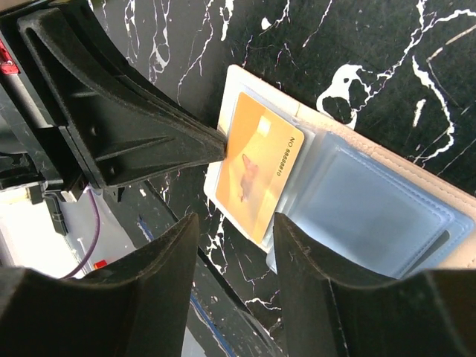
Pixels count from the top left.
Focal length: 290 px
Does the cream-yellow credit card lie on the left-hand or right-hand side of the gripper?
Right.
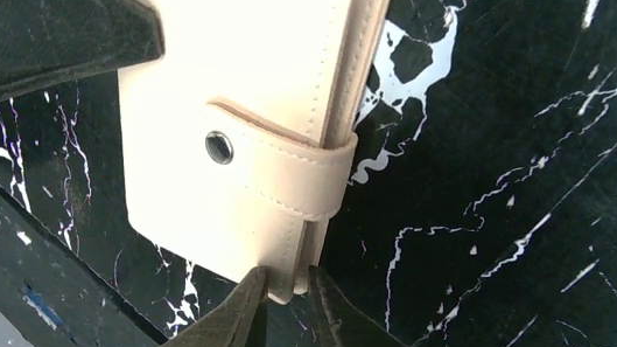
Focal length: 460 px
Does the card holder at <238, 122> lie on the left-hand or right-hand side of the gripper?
Left.
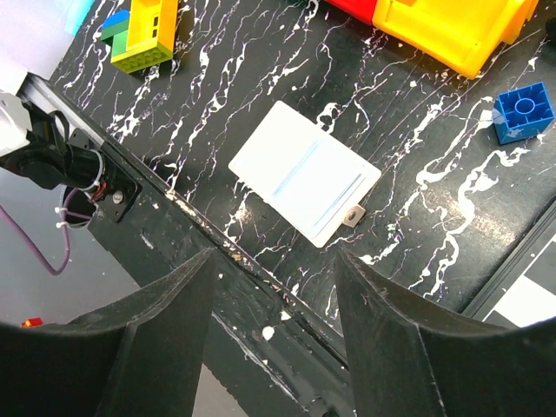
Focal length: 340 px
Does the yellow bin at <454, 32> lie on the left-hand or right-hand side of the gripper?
Right.
